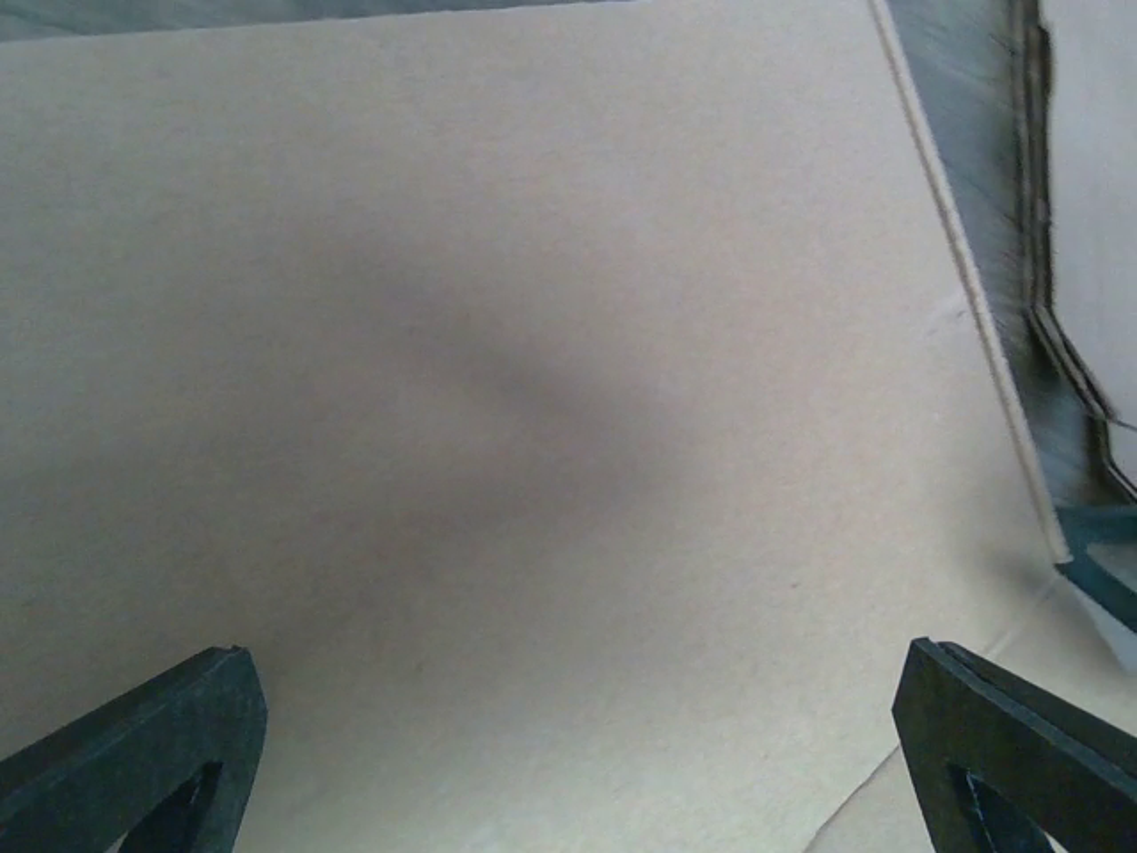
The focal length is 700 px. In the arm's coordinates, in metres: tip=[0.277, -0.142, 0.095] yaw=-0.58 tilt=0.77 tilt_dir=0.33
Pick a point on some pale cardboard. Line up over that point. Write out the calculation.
Pale cardboard: pixel (510, 372)
Where the gripper would land: (398, 622)
Gap right in the picture: about 0.029 m
Gap up in the picture: about 0.065 m
Picture right, in the arm's axes = (cos(yaw), sin(yaw)) = (cos(-0.58), sin(-0.58)) = (0.836, -0.548)
Picture up, in the arm's axes = (-sin(yaw), cos(yaw)) = (0.548, 0.836)
Move = gap right * picture right + gap up * picture up = 0.029 * (0.836, -0.548) + 0.065 * (0.548, 0.836) = (0.060, 0.038) m
New position = tip + move = (0.277, -0.142) + (0.060, 0.038) = (0.337, -0.104) m
Distance to move = sqrt(0.060^2 + 0.038^2) = 0.071 m
Already lined up (within 0.02 m)? 0.071 >= 0.02, so no
